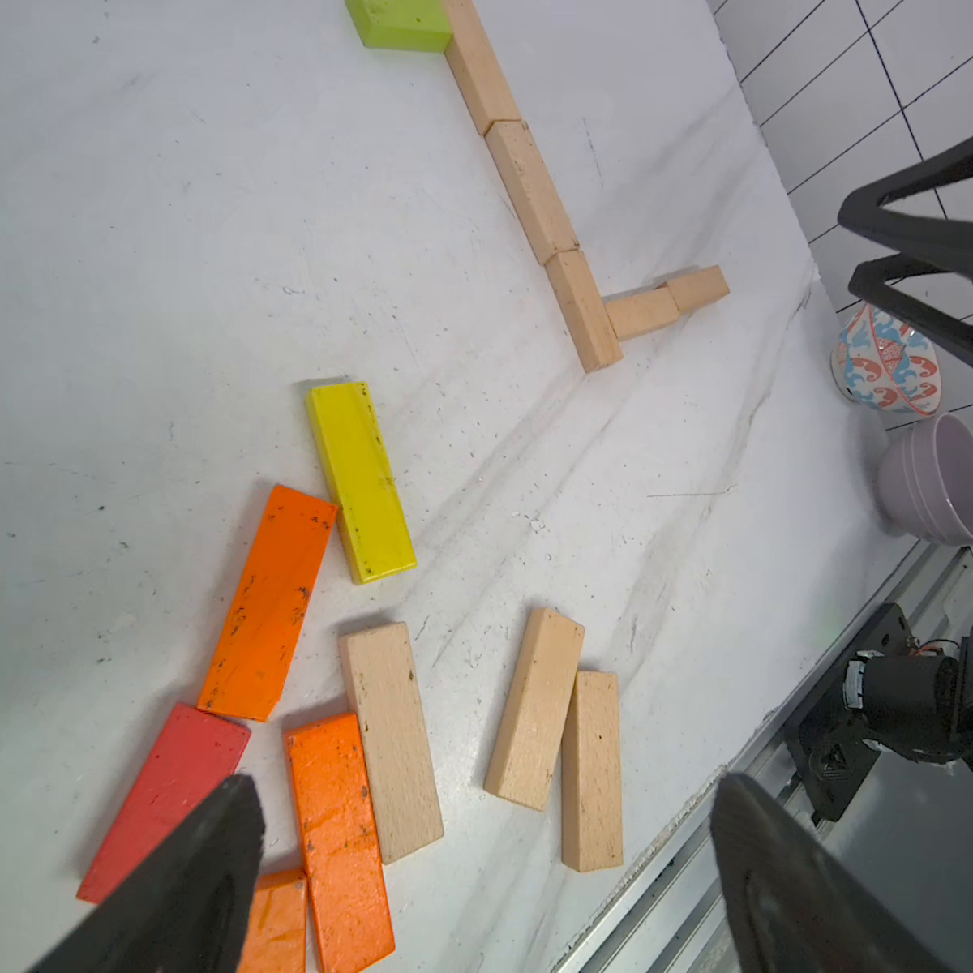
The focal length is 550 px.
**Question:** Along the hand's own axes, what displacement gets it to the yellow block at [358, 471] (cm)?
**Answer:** left: 5.4, down: 2.1 and forward: 16.9

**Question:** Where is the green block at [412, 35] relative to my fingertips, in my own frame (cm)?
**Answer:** left: 3.8, up: 17.0 and forward: 35.7

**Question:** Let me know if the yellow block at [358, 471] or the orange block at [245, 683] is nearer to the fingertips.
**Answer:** orange block

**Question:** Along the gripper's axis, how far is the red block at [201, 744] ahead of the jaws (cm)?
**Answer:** 7.8

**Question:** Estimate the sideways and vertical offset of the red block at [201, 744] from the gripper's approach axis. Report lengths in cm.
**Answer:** left: 10.1 and down: 8.2

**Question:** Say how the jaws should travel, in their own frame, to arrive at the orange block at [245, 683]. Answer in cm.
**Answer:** left: 9.0, down: 7.2 and forward: 9.6

